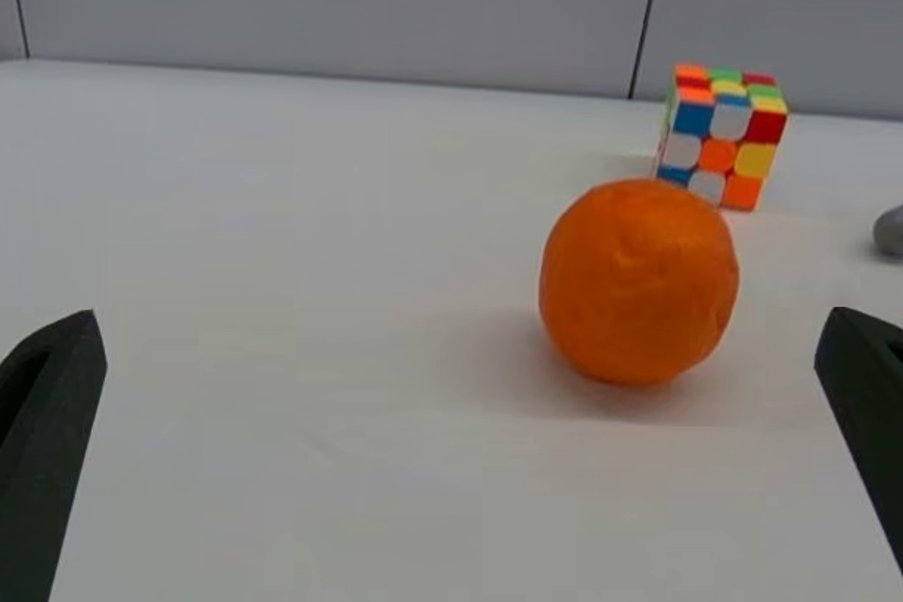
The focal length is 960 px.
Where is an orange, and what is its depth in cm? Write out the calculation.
Pixel: (641, 275)
Opposite edges: (612, 383), (663, 182)
Size in the image = sqrt((663 - 612)^2 + (383 - 182)^2) = 207 px
Real size ≈ 7.7 cm
Depth = focal length * real size / size in the image = 960 * 7.7 / 207 = 35.7 cm
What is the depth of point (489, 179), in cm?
52.4
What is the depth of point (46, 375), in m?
0.105
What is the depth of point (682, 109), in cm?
48.8
